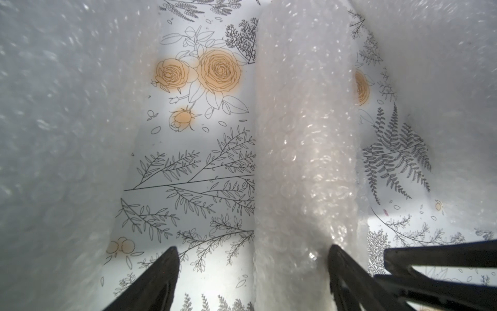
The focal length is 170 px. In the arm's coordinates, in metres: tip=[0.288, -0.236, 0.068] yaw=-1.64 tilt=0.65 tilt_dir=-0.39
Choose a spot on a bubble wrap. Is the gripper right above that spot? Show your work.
Bubble wrap: pixel (76, 53)
Where the gripper would land: (235, 227)
Error right in the picture ≈ -0.086 m
Error up in the picture ≈ 0.092 m
Picture right, in the arm's axes = (cos(yaw), sin(yaw)) = (cos(-1.64), sin(-1.64)) = (-0.069, -0.998)
Picture up, in the arm's axes = (-sin(yaw), cos(yaw)) = (0.998, -0.069)
Move = error right × picture right + error up × picture up = -0.086 × (-0.069, -0.998) + 0.092 × (0.998, -0.069) = (0.098, 0.079) m
Target = tip + move = (0.288, -0.236) + (0.098, 0.079) = (0.386, -0.157) m
Distance to move = √(0.098² + 0.079²) = 0.126 m
Lined up (within 0.02 m)? 0.126 ≥ 0.02, so no
